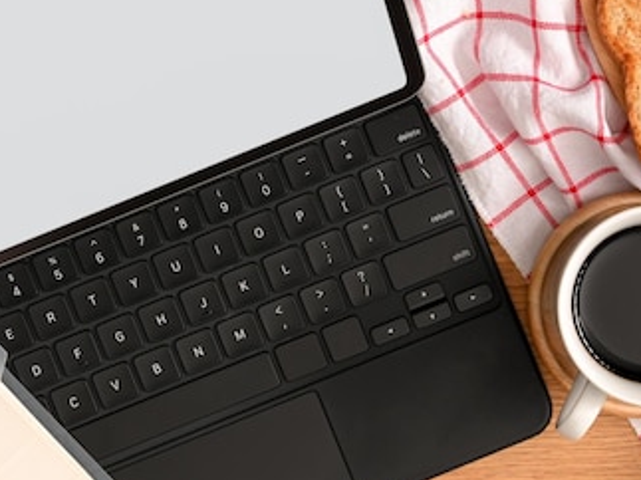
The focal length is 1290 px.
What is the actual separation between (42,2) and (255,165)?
0.53 feet

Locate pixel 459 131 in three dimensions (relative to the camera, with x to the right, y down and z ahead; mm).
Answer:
(86, -67, 799)

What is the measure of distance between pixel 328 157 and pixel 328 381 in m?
0.14

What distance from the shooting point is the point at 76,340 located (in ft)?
2.50

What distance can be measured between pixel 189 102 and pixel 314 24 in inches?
3.3

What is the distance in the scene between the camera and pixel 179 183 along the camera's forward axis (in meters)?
0.75

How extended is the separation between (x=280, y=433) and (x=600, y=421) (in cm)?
20

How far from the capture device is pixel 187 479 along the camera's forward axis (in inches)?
30.8

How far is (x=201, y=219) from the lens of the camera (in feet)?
2.51

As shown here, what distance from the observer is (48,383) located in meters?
0.76

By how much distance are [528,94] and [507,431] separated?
0.21 metres

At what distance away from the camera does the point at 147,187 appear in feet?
2.45

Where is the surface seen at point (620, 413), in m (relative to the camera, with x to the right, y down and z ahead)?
(0.18, 0.11, 0.78)

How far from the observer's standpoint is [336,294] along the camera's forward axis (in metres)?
0.77

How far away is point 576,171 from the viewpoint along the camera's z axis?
807 mm

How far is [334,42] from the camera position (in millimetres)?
722

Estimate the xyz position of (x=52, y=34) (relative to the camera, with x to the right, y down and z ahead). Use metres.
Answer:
(-0.14, -0.11, 0.69)

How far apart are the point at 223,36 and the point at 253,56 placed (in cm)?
2
